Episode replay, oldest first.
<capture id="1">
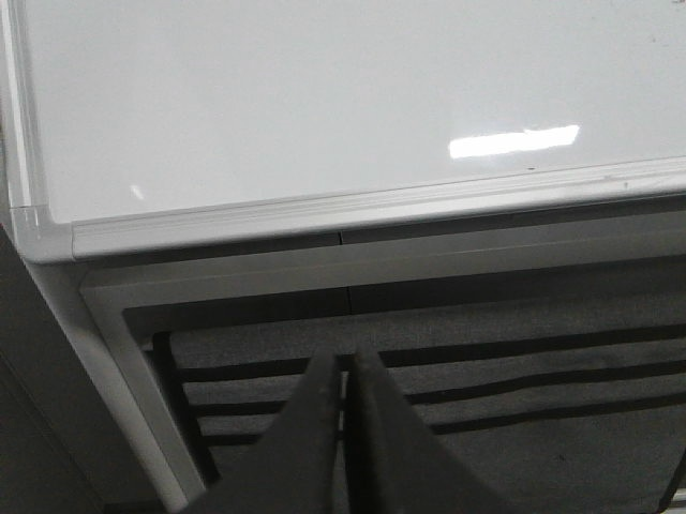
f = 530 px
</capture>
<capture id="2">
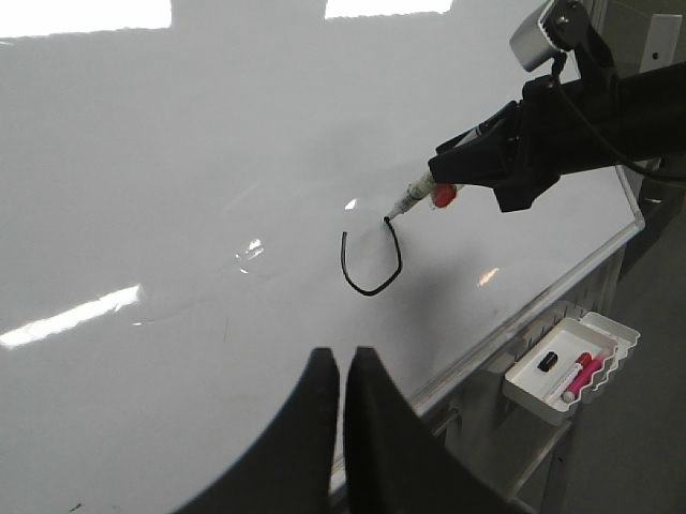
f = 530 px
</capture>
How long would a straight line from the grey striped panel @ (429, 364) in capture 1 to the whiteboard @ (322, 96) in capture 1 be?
20.6 cm

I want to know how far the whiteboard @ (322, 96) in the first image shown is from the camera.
26.7 cm

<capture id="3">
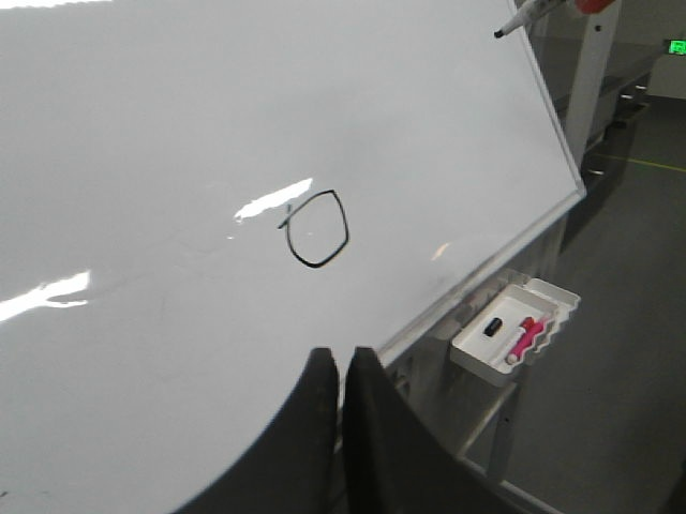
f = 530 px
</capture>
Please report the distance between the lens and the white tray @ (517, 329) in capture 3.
77.3 cm

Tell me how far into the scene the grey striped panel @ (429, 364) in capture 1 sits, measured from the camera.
37.4 cm

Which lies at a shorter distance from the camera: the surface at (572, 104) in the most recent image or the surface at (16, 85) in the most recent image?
the surface at (16, 85) in the most recent image

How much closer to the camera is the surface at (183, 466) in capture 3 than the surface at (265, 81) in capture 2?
8.1 cm

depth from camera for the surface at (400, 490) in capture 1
6.5 cm

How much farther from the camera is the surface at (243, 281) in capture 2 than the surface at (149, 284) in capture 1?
6.3 cm

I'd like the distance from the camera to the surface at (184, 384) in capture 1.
38.5 cm

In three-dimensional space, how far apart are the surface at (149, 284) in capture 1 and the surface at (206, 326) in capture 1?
5.9 cm

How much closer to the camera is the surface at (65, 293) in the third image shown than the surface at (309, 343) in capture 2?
8.9 cm

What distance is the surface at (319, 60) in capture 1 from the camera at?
26.5 cm

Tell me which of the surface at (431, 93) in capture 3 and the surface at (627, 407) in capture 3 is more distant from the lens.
the surface at (627, 407) in capture 3

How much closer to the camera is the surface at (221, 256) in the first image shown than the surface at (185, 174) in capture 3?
8.5 cm

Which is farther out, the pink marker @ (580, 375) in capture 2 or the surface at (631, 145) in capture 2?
the pink marker @ (580, 375) in capture 2

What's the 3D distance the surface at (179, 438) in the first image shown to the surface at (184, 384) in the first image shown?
6.0 cm

